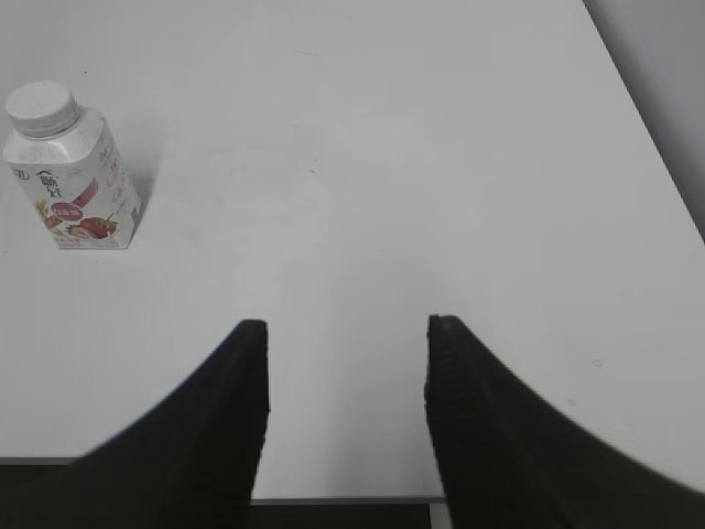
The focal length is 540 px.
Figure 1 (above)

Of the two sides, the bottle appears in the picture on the left.
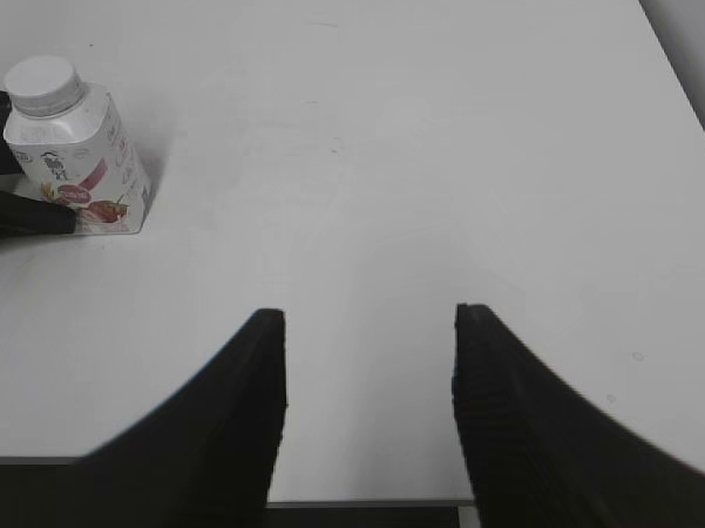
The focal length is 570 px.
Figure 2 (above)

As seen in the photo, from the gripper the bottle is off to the left.
